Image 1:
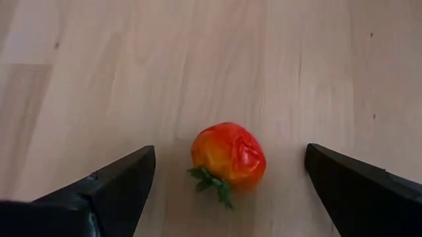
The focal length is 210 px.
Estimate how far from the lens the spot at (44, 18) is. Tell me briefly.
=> I'd estimate 16.7 cm.
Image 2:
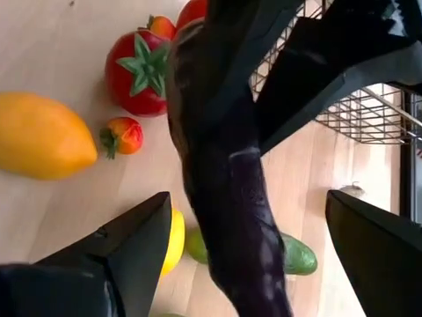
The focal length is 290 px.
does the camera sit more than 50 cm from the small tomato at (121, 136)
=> no
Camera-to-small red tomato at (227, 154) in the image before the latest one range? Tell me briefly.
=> Somewhere near 9.2 cm.
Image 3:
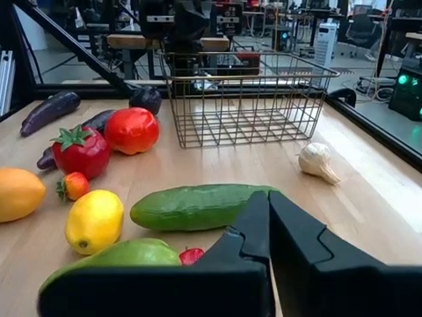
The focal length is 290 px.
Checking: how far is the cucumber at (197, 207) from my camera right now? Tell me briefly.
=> 29.5 cm or so.
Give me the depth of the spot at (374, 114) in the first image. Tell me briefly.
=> Its depth is about 11.3 cm.
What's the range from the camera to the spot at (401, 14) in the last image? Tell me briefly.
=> Estimated at 340.0 cm.
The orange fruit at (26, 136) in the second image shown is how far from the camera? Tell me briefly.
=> I'd estimate 17.8 cm.
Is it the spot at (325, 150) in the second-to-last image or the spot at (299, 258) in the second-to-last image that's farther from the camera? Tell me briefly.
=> Looks like the spot at (325, 150) in the second-to-last image.
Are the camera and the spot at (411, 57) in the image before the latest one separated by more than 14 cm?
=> no
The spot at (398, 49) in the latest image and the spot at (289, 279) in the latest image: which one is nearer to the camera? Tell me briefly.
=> The spot at (289, 279) in the latest image.
